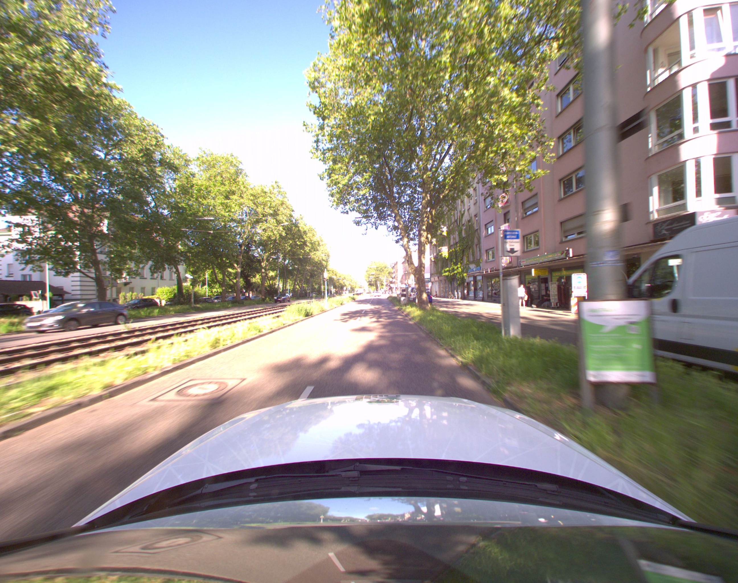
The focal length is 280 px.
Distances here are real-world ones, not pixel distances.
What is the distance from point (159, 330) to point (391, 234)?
17.4 metres

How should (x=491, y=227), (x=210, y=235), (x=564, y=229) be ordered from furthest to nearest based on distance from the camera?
(x=210, y=235) > (x=491, y=227) > (x=564, y=229)

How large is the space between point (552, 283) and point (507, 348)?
659 inches

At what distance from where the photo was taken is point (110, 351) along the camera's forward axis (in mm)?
8147

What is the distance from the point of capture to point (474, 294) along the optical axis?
3543cm

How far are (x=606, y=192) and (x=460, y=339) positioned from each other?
484 centimetres

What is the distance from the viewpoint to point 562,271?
18.8 m

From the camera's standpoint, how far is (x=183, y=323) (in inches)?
655

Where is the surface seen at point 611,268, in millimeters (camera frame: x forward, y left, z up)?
(3032, -2606, 235)

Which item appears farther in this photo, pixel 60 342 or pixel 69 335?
pixel 69 335

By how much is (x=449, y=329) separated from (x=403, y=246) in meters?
14.0

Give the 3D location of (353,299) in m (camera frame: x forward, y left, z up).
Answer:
(44.90, 3.34, -1.51)

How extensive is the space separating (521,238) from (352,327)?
731cm

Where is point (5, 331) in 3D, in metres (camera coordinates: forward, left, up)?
(13.81, 18.42, -2.06)

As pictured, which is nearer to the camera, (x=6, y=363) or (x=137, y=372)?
(x=137, y=372)

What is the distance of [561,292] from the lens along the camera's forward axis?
18008 millimetres

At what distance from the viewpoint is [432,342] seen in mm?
8157

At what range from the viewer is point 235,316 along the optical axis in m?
21.4

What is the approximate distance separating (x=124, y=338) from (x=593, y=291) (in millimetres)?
15706

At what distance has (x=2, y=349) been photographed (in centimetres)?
948

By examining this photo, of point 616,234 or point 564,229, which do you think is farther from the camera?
point 564,229

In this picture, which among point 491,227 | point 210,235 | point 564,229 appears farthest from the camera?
point 210,235

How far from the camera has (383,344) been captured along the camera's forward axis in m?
8.02
